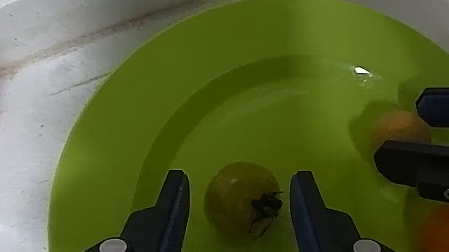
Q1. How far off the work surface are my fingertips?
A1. I'd estimate 2.5 cm.

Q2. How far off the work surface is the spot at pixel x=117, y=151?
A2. It's 1.7 cm up.

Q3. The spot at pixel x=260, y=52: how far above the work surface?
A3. It's 1.5 cm up.

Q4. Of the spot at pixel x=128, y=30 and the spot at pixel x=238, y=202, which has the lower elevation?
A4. The spot at pixel x=128, y=30 is lower.

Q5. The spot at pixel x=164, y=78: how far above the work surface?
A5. It's 1.8 cm up.

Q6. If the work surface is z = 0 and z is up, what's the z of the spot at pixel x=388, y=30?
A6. Its height is 2.0 cm.

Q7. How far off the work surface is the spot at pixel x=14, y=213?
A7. Its height is 0.0 cm.

